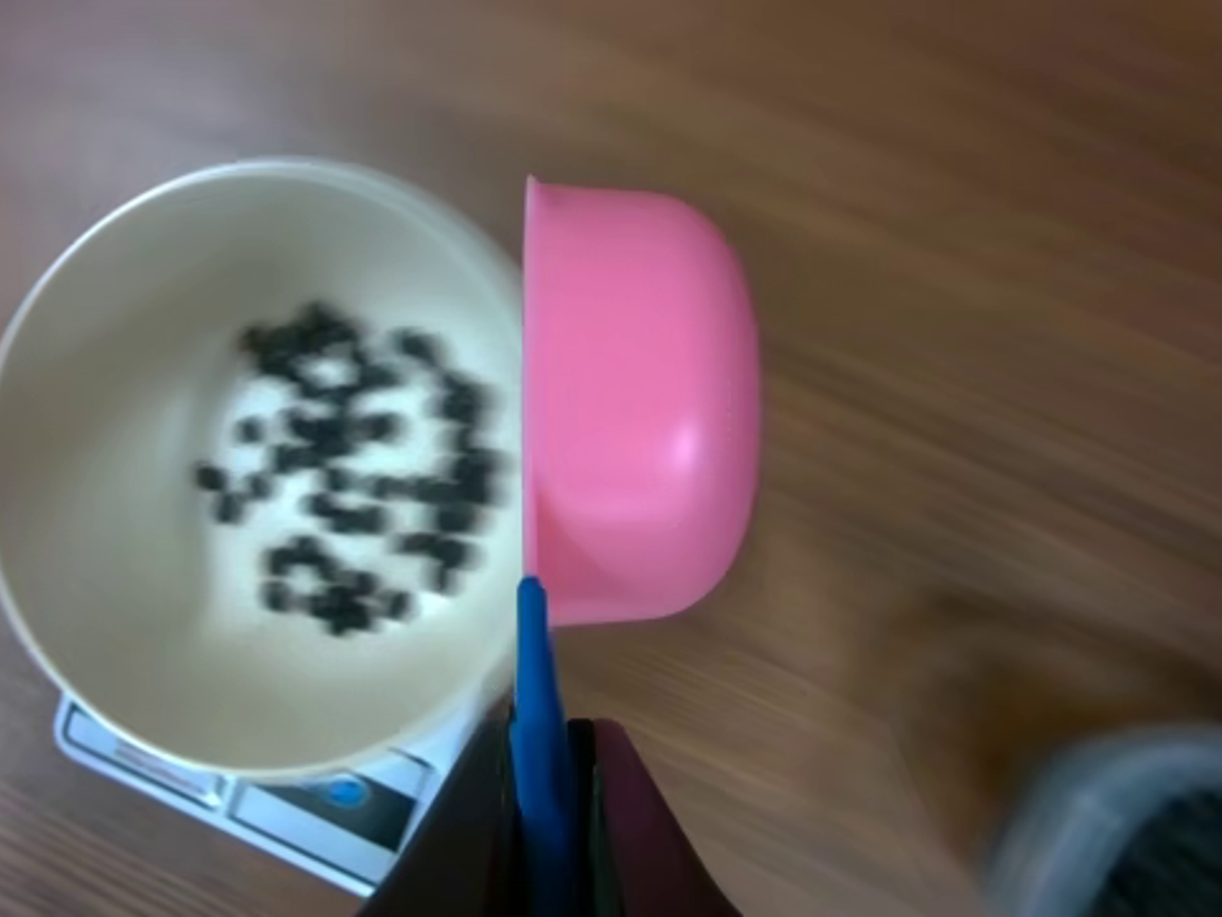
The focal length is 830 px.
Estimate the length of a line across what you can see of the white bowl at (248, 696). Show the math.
Actual size ≈ 16.7 cm
Edges: (244, 164), (250, 775)
Apparent size = √((250 − 244)² + (775 − 164)²) = 611 px
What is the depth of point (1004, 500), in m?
0.304
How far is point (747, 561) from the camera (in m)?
0.313
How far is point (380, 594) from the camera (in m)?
0.283
